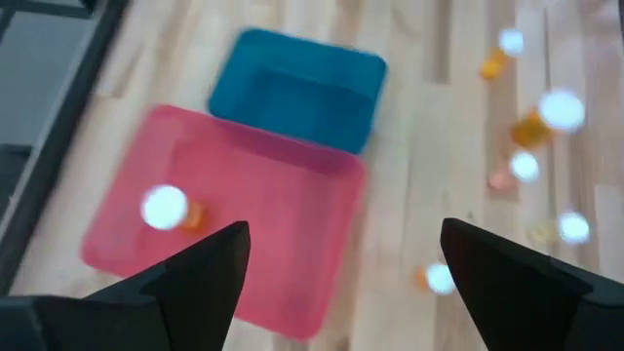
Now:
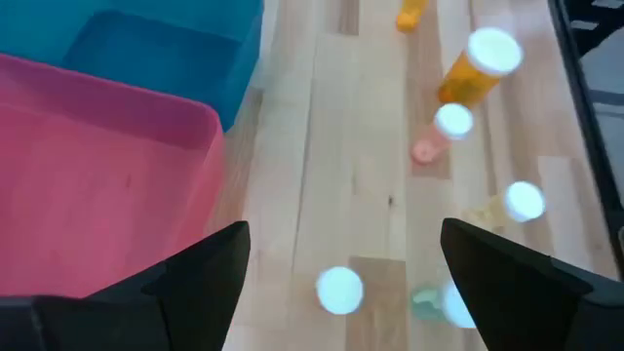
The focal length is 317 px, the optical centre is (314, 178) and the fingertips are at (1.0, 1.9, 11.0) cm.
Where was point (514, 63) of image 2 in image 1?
[575, 121]
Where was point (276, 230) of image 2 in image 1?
[389, 233]
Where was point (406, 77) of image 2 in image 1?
[485, 117]
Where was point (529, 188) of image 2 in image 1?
[576, 216]
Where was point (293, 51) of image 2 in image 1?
[399, 97]
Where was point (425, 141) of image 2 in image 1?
[499, 173]
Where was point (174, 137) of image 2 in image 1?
[322, 169]
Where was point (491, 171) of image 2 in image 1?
[553, 197]
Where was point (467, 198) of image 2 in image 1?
[531, 219]
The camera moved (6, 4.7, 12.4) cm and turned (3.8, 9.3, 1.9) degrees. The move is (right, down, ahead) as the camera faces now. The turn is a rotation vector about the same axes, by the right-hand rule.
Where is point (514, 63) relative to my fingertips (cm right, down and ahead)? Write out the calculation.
In image 1: (575, 121)
Lens distortion: small
With the camera's turn undone = (575, 121) rotated by (-3.8, -9.3, -1.9) degrees = (495, 141)
Disparity in y = 141 − 63 = 78 px
Pixels from centre = 141 − 178 = -37 px
Depth = (focal length × move down − pixels from centre × move ahead) / disparity = (317 × 4.7 − (-37) × 12.4) / 78 = (1489.9 − (-458.8)) / 78 = 1948.7 / 78 = 25.0 cm
Right of the camera ≈ 15.9 cm
Down from the camera ≈ -9.2 cm
Offset = (right, down, depth) − fingertips = (15.9, -9.2, 25.0) − (1.0, 1.9, 11.0) = (14.9, -11.1, 14.0) cm
Between the fingers? no
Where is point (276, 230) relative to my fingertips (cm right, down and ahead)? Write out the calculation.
In image 1: (389, 233)
Lens distortion: small
With the camera's turn undone = (389, 233) rotated by (-3.8, -9.3, -1.9) degrees = (339, 252)
Disparity in x = 339 − 276 = 63 px
Pixels from centre = 339 − 314 = 25 px
Depth = (focal length × move right − pixels from centre × move ahead) / disparity = (317 × 6 − 25 × 12.4) / 63 = (1902 − 310) / 63 = 1592 / 63 = 25.3 cm
Right of the camera = (x − centre x) × depth / focal length = (276 − 314) × 25.3 / 317 = -3.0 cm
Down from the camera = (y − centre y) × depth / focal length = (230 − 178) × 25.3 / 317 = 4.2 cm
Offset = (right, down, depth) − fingertips = (-3.0, 4.2, 25.3) − (1.0, 1.9, 11.0) = (-4.0, 2.3, 14.3) cm
Between the fingers? no
